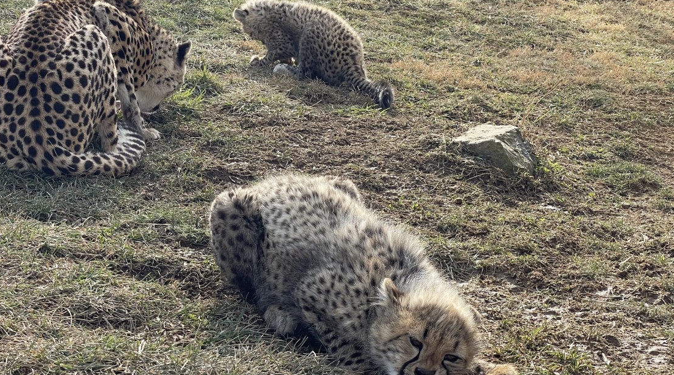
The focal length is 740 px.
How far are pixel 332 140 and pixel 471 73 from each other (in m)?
2.52

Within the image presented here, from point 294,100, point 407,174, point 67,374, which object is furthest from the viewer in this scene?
point 294,100

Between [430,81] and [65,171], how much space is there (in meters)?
3.83

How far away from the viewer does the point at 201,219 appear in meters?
4.23

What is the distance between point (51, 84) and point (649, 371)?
3730mm

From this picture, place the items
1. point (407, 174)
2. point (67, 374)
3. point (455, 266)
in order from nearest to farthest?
1. point (67, 374)
2. point (455, 266)
3. point (407, 174)

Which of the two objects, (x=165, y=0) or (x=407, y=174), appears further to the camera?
(x=165, y=0)

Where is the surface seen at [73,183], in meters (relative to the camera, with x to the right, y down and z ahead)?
(-1.58, -0.02, 4.44)

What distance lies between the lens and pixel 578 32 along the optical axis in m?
9.44

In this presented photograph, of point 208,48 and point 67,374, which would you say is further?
point 208,48

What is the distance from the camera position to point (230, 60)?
23.5 ft

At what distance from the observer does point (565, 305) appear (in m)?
3.94

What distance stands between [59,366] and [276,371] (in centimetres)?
82

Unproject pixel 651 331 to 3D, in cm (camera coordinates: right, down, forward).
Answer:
(158, 73, 372)

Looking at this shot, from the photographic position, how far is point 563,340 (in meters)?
3.62

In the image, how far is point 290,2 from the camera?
8.26m

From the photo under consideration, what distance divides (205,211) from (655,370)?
2534 mm

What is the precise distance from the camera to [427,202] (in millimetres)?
4920

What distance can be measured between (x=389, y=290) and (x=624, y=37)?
298 inches

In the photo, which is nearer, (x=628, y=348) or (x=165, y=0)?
(x=628, y=348)

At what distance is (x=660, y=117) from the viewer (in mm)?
6898

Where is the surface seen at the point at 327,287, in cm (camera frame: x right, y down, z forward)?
(-4, 45, 330)

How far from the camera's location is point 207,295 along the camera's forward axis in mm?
3597
